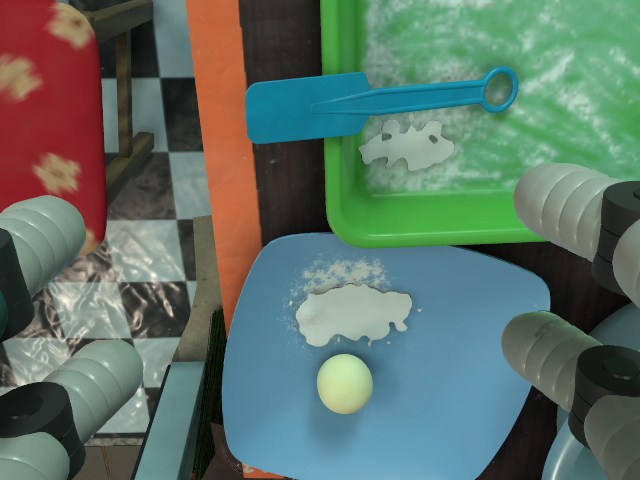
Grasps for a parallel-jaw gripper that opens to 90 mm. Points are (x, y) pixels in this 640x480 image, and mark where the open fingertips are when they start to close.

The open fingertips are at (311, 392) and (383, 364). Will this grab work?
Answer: Yes

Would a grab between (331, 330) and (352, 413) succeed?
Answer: Yes

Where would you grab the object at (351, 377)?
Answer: [[303, 376], [383, 370]]

